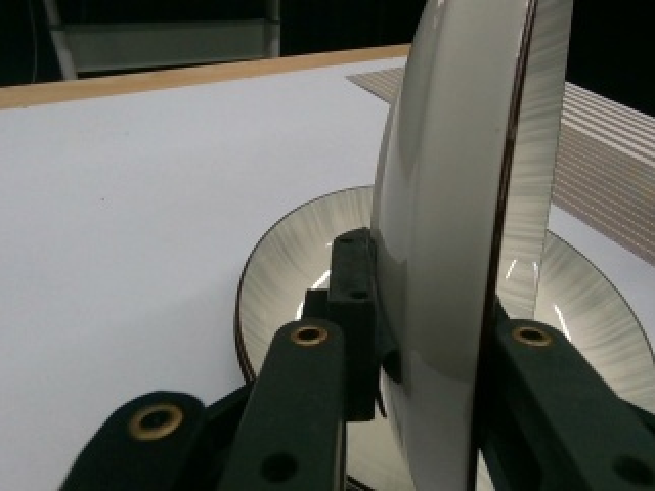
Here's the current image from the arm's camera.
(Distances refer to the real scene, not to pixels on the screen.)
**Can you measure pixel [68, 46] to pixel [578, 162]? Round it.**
around 158 cm

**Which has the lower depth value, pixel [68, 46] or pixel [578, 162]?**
pixel [578, 162]

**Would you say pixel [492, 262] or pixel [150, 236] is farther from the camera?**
pixel [150, 236]

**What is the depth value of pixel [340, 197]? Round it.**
around 25 cm

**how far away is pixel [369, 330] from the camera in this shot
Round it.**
around 8 cm

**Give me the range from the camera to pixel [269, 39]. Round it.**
around 175 cm

